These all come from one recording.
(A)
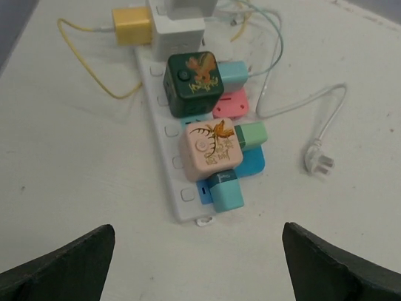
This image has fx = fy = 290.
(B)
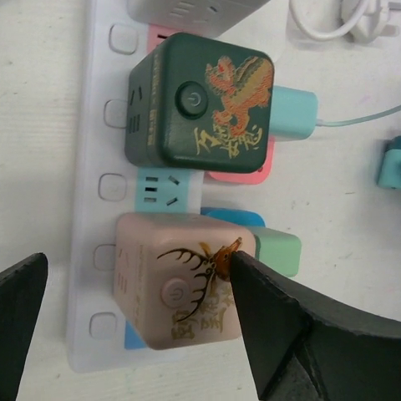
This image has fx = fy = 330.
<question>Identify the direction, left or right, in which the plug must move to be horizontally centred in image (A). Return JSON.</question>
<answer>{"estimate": "left"}</answer>
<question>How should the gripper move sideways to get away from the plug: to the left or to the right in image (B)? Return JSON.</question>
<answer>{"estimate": "left"}</answer>
